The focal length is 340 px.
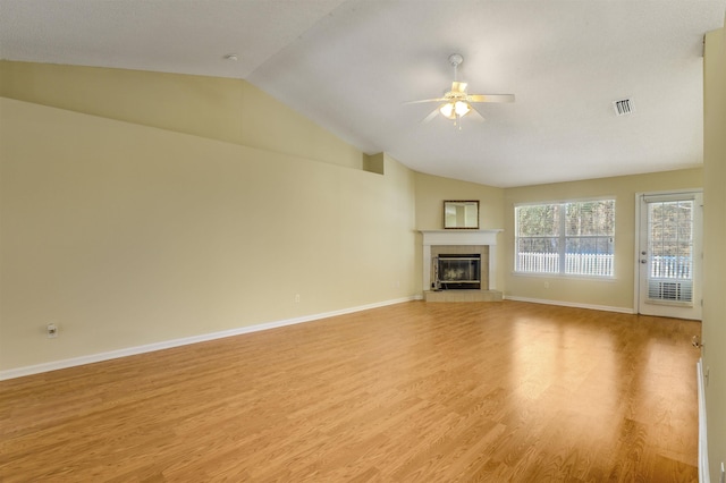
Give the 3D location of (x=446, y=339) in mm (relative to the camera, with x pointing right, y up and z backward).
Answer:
(1041, -1225, -4227)

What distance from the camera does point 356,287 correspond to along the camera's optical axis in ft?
19.9

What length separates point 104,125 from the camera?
3.56 m

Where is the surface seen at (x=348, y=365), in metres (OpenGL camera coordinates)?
(-0.14, -1.23, -3.34)

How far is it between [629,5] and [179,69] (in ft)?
15.0

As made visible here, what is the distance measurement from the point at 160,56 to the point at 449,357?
4523 mm

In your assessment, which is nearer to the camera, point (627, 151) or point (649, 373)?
point (649, 373)

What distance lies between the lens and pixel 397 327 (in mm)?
4883

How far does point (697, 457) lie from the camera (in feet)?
6.21

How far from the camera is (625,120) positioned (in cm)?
409

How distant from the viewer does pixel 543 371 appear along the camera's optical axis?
3189 millimetres

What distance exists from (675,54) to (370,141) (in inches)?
160

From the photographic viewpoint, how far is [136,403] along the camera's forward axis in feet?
8.46

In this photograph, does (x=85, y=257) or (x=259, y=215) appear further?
(x=259, y=215)

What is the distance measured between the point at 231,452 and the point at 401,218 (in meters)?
5.56

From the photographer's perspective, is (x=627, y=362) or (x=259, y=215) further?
(x=259, y=215)

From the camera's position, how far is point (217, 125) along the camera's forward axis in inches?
182

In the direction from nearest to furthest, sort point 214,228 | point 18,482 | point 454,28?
point 18,482
point 454,28
point 214,228

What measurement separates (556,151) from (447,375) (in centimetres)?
402

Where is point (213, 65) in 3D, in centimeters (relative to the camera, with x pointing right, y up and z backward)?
(-185, 218, -419)

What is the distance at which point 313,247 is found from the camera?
5418 millimetres

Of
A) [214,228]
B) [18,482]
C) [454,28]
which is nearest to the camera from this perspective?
[18,482]

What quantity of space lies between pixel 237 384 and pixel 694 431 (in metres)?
3.27
